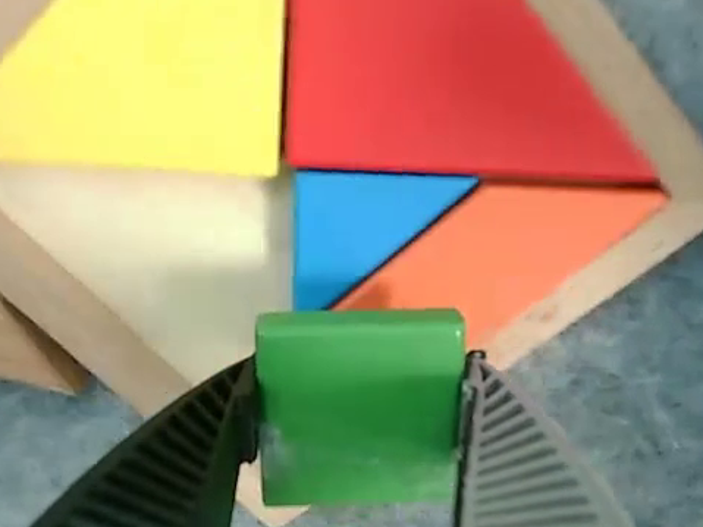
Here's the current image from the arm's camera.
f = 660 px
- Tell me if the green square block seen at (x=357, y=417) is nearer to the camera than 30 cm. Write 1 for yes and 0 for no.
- 1
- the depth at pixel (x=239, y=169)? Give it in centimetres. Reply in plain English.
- The z-distance from the camera to pixel (x=239, y=169) is 12.5 cm.
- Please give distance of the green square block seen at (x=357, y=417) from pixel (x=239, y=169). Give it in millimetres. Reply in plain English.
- The Euclidean distance from the green square block seen at (x=357, y=417) to pixel (x=239, y=169) measures 51 mm.
